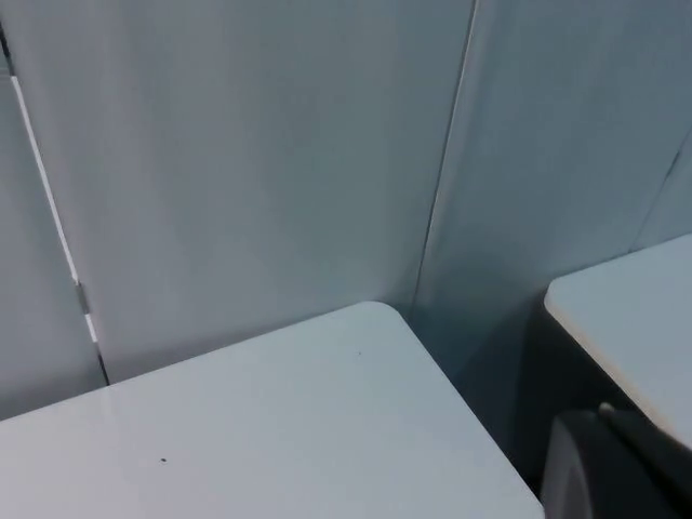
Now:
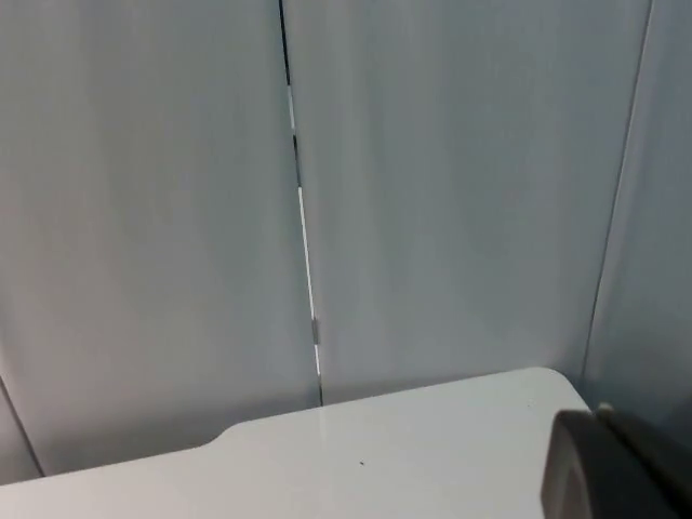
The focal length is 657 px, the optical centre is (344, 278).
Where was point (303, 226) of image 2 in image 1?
[32, 165]
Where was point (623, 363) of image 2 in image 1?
[455, 286]
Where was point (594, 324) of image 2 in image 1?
[426, 251]
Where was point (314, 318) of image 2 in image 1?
[78, 283]
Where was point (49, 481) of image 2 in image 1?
out of view
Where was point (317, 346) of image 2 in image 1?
[88, 315]
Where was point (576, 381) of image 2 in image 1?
[407, 309]
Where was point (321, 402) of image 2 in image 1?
[105, 377]
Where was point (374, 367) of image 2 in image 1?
[170, 329]
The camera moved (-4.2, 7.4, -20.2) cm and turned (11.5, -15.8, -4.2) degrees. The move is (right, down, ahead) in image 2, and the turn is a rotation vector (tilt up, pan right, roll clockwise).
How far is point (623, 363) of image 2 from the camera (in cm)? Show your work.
Match in image 1: (455, 286)
Lens distortion: small
With the camera's turn undone = (455, 286) rotated by (-11.5, 15.8, 4.2) degrees = (656, 444)
Parallax in y = 444 - 363 = 81 px
Pixels from centre = 444 - 278 = 166 px
Depth = (focal length · move down - pixels from centre · move ahead) / parallax = (657 · 7.4 - 166 · (-20.2)) / 81 = (4861.8 - (-3353.2)) / 81 = 8215 / 81 = 101.4 cm
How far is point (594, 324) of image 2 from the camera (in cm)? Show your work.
Match in image 1: (426, 251)
Lens distortion: small
With the camera's turn undone = (426, 251) rotated by (-11.5, 15.8, 4.2) degrees = (622, 401)
Parallax in y = 401 - 324 = 77 px
Pixels from centre = 401 - 278 = 123 px
Depth = (focal length · move down - pixels from centre · move ahead) / parallax = (657 · 7.4 - 123 · (-20.2)) / 77 = (4861.8 - (-2484.6)) / 77 = 7346.4 / 77 = 95.4 cm
